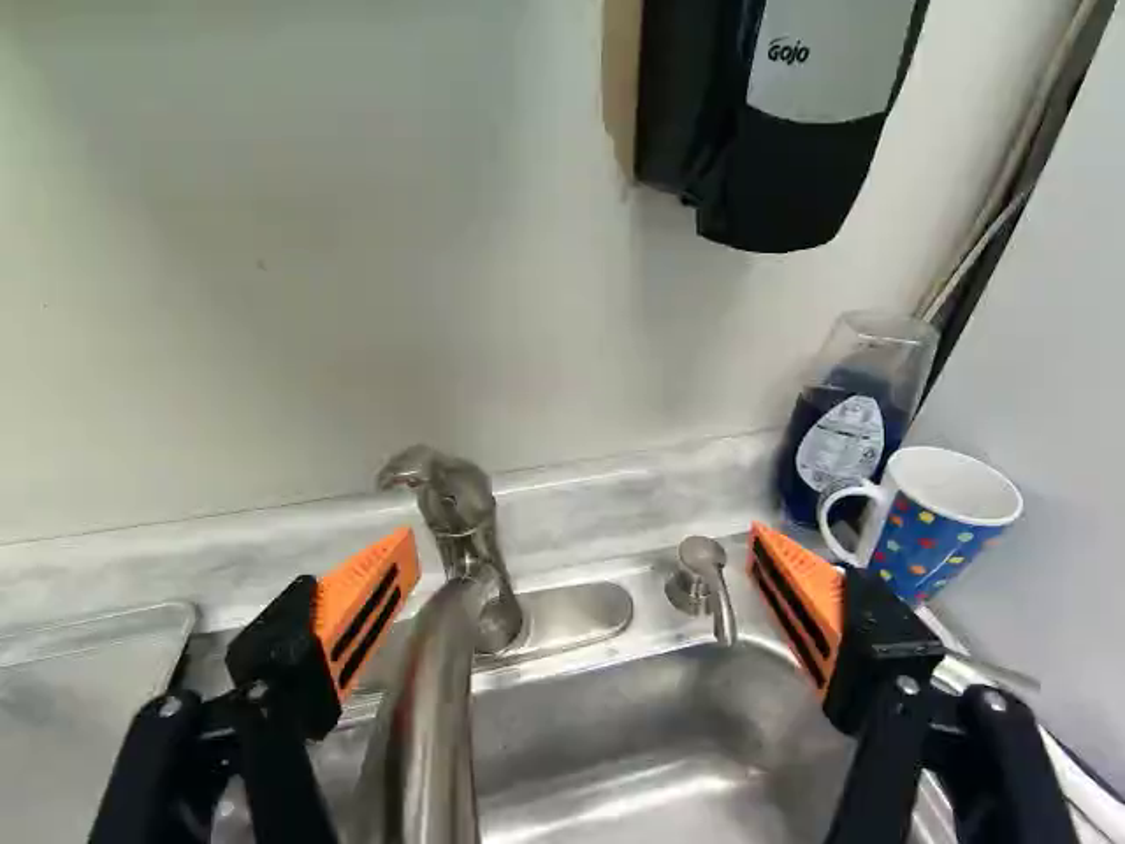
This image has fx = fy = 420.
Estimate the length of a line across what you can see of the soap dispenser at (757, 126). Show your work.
Physical size ≈ 13.3 cm
Endpoints: (637, 126), (883, 126)
Size in the image = 883 - 637 = 246 px
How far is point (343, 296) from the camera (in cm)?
28.7
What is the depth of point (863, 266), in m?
0.358
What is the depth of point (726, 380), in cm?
40.5
